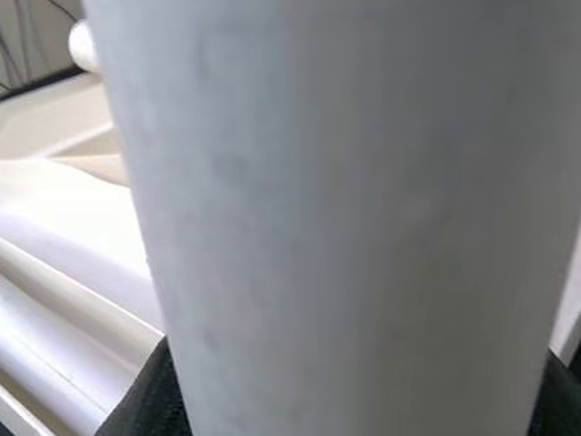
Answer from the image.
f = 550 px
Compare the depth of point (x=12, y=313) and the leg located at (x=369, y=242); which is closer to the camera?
the leg located at (x=369, y=242)

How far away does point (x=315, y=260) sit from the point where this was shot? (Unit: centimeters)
roughly 5.0 centimeters

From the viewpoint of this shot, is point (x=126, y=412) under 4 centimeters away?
no

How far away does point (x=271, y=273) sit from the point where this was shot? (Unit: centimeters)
roughly 5.2 centimeters

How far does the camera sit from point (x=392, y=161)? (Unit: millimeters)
roughly 46 millimeters

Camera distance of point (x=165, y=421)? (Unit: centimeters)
roughly 6.3 centimeters

